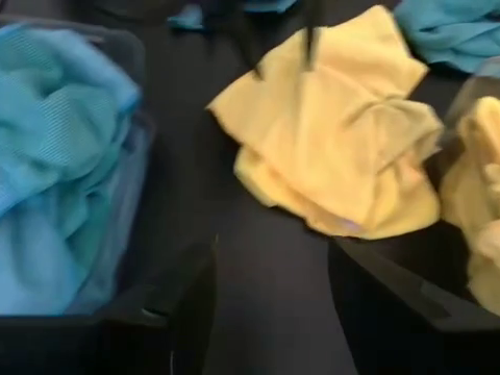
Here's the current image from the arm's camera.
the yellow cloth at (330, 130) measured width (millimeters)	193
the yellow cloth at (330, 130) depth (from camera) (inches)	13.3
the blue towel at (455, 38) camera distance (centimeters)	39.1
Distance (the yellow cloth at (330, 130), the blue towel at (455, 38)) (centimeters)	20.6
